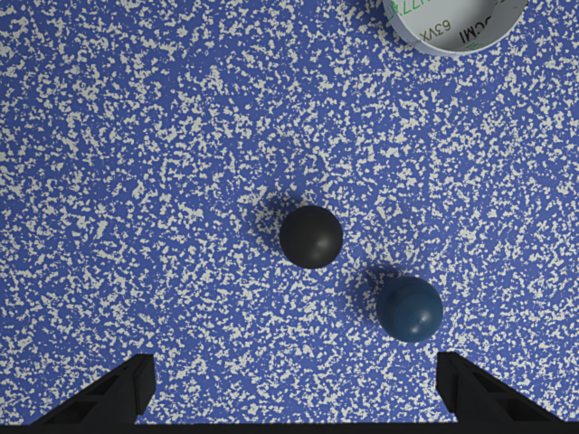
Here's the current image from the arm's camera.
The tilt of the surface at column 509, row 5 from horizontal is 78°.
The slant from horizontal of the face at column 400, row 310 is 38°.
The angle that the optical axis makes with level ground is 79°.
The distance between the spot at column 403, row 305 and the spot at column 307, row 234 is 98 millimetres.
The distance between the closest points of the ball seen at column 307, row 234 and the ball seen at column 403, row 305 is 52 millimetres.
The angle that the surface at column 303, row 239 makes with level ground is 23°.
